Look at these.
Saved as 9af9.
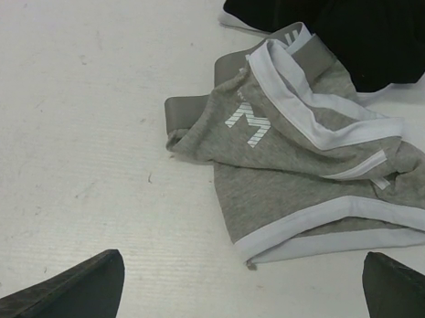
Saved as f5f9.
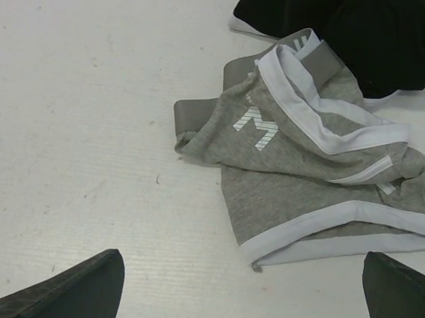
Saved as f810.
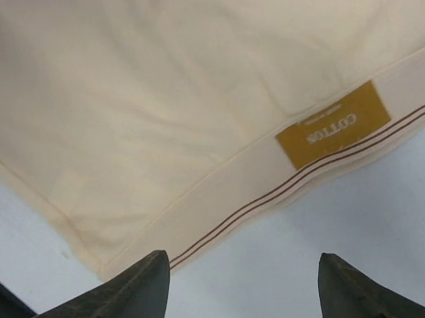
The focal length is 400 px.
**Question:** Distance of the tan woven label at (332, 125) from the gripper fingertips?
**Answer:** about 102 mm

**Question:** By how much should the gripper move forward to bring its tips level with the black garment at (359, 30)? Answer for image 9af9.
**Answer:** about 255 mm

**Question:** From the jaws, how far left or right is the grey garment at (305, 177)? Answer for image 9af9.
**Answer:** right: 53 mm

